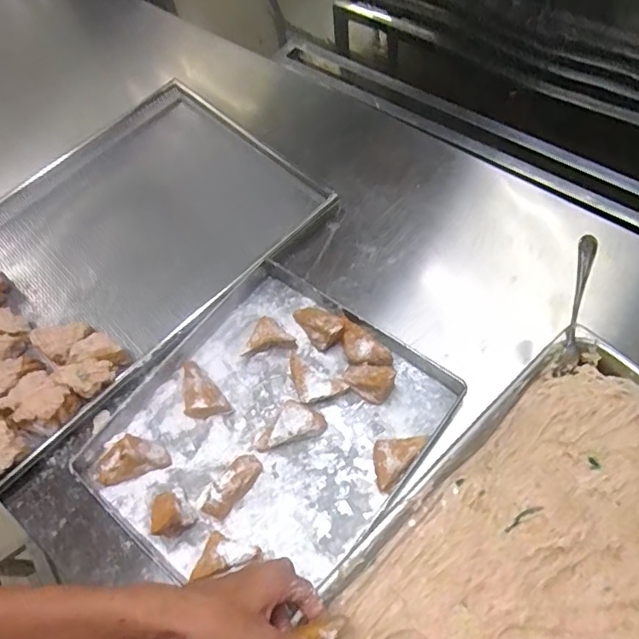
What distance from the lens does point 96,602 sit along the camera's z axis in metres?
0.373

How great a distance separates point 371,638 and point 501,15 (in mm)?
1602

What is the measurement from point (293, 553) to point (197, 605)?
0.197m

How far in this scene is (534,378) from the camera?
1.954 feet

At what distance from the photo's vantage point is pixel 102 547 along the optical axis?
66.1 centimetres

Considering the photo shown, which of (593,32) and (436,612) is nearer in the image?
(436,612)

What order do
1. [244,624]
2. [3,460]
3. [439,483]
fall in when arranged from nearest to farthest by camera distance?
1. [244,624]
2. [439,483]
3. [3,460]

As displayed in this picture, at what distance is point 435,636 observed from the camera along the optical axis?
467 millimetres

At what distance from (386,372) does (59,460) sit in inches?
17.01

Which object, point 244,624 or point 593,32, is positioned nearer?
point 244,624

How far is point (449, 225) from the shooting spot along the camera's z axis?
2.624ft

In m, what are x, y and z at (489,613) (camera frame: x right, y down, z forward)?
(0.154, 0.265, 0.472)

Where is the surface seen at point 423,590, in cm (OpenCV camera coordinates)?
(9.8, 25.5, 49.2)

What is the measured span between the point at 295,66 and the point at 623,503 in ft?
4.386

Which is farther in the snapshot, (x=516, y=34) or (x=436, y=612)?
(x=516, y=34)

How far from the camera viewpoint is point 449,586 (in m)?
0.490

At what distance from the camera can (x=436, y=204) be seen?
826 millimetres

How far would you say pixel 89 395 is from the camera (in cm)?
66.9

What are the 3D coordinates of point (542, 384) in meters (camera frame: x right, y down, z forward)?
(0.252, 0.074, 0.590)

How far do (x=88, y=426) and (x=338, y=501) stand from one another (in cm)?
34.1

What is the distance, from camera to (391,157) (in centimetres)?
86.4

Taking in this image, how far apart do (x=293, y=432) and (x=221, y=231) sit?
1.227ft

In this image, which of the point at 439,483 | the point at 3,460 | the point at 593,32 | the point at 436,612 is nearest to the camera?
the point at 436,612
